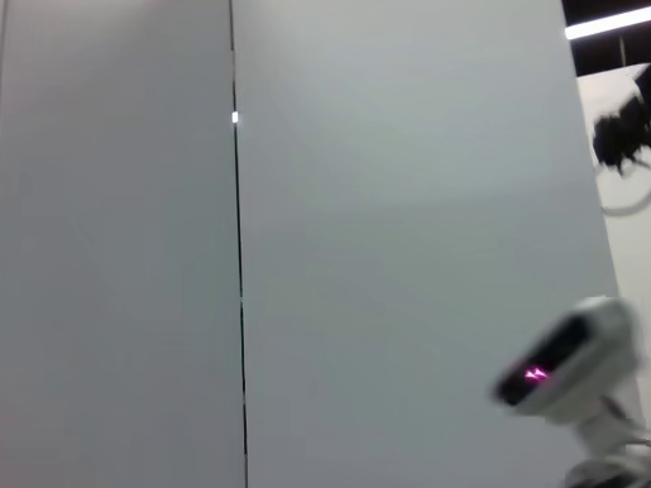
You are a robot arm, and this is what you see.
Query: Of the point at [325, 367] and the point at [120, 324], which sits deeper in the scene?
Result: the point at [325, 367]
Query: 2000 mm: is the point at [441, 243] farther than that from the camera?
Result: no
Query: closer to camera: the point at [269, 170] or the point at [158, 73]?
Result: the point at [158, 73]
Query: Quick one: depth of the point at [175, 43]?
Result: 862 mm
Query: Let me know the depth of the point at [287, 298].
Result: 873 mm
